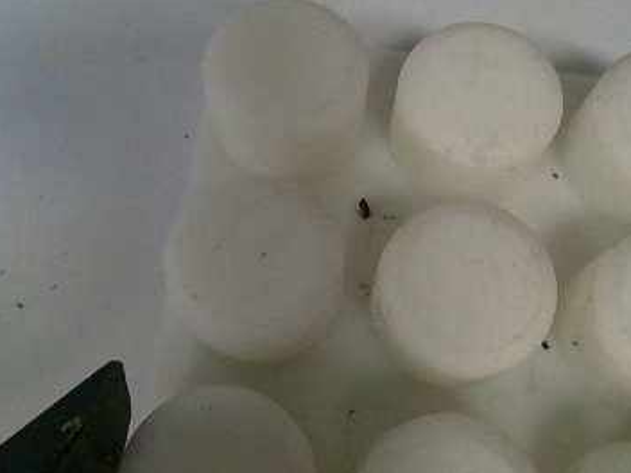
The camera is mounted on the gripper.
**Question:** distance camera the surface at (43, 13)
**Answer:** Maybe 133 millimetres.

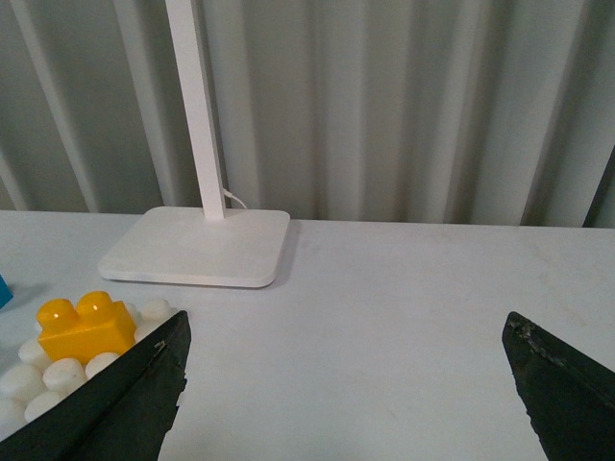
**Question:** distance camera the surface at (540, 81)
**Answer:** Maybe 462 millimetres.

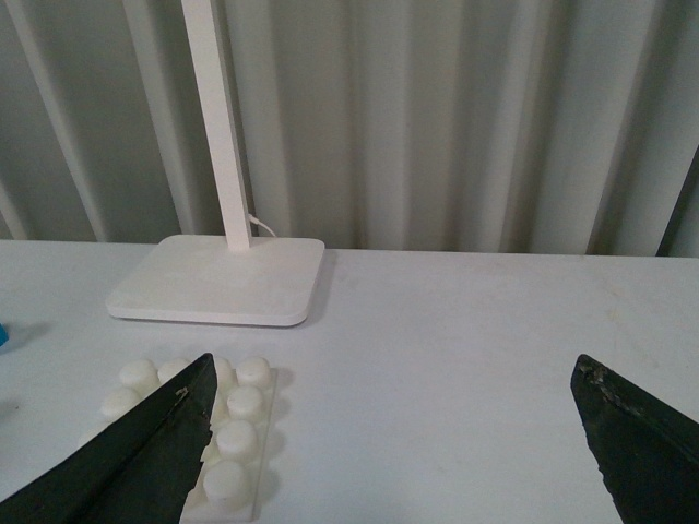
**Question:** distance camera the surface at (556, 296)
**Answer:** Maybe 460 millimetres.

